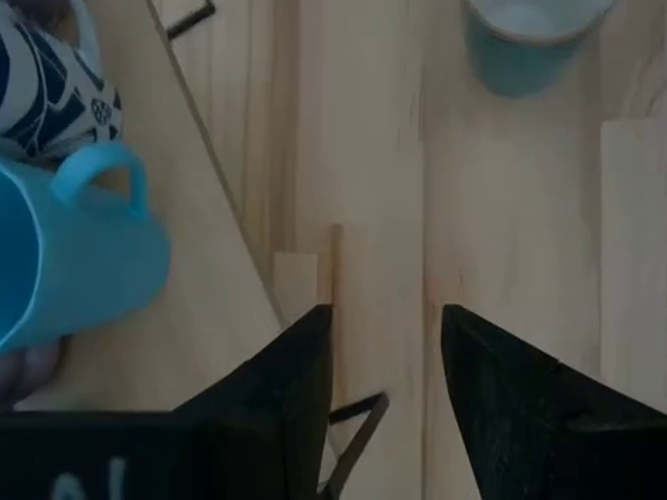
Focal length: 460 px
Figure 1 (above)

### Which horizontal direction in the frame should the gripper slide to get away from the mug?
Right

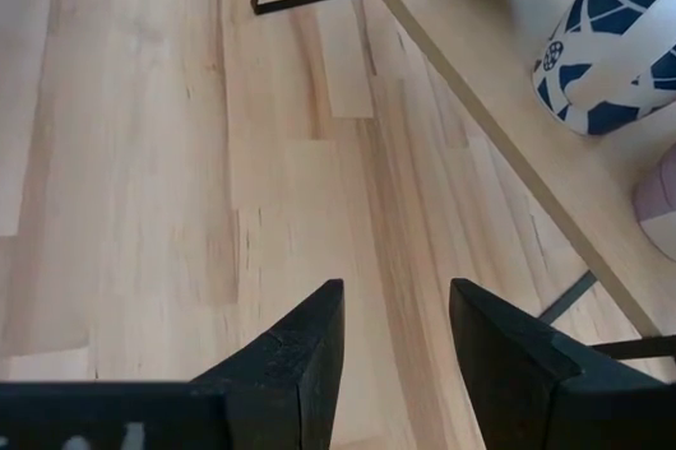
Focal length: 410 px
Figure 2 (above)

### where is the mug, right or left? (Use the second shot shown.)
Right

